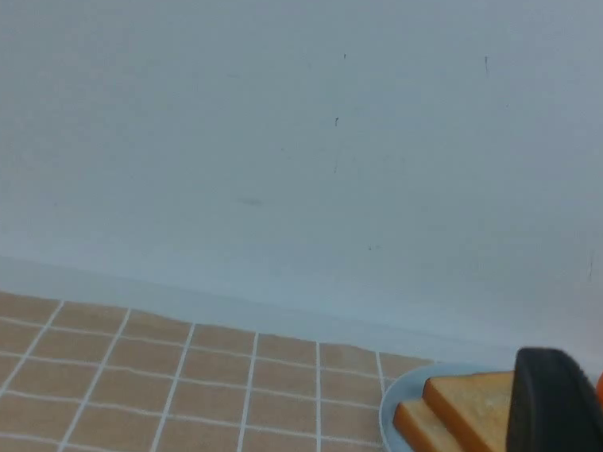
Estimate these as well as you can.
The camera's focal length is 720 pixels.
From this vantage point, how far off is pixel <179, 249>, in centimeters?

57.9 cm

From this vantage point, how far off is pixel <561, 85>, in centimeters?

52.8 cm

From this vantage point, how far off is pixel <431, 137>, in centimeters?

54.4 cm

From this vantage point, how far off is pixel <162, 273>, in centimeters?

58.7 cm

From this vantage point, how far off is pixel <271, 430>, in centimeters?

45.2 cm

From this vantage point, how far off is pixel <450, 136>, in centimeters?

54.3 cm

